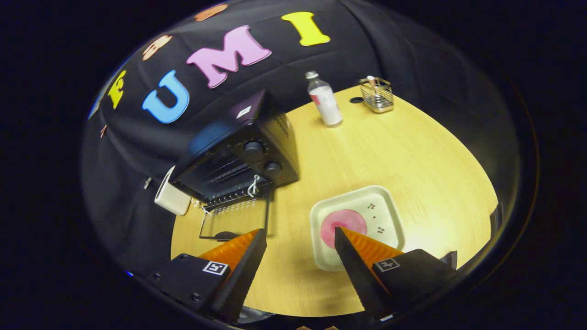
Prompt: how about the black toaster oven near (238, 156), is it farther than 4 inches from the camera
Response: Yes

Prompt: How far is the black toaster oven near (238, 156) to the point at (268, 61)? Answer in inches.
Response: 23.4 inches

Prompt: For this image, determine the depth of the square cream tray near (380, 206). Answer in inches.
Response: 9.1 inches

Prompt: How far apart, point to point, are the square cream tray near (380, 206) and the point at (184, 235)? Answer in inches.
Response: 28.7 inches

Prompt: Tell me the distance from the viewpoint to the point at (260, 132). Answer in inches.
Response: 9.4 inches

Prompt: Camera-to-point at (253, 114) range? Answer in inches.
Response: 9.5 inches

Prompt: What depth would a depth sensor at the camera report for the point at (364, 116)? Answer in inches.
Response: 15.6 inches

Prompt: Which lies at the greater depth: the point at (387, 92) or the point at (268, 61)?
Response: The point at (268, 61)

